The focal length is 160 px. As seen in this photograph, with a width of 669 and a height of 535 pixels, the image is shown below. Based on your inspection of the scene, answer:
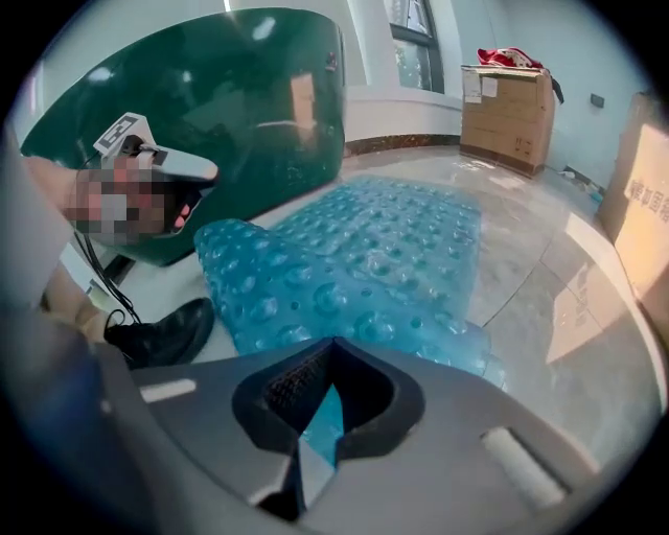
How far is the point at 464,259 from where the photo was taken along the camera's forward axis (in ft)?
0.647

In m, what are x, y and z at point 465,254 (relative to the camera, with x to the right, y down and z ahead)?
(0.202, -0.010, 0.203)

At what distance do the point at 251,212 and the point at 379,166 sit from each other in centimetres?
53.7

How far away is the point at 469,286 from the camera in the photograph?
0.167 meters

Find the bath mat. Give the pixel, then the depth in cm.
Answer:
(387, 252), 23.6 cm

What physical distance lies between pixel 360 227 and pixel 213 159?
377 mm

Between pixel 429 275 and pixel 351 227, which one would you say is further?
pixel 351 227

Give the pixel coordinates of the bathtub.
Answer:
[241,106]

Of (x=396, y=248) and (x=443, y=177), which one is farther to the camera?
(x=443, y=177)

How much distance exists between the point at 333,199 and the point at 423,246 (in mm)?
271

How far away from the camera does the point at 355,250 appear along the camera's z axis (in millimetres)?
253

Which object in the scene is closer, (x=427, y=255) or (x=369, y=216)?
(x=427, y=255)

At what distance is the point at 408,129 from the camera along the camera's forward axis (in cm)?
84.9

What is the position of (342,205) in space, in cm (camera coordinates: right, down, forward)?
(2.1, -13.6, 37.5)

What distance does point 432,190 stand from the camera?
0.366 m

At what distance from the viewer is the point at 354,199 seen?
0.387 meters

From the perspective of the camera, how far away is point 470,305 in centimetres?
15.1

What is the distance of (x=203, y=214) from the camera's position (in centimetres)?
34.8

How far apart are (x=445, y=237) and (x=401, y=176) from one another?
345mm
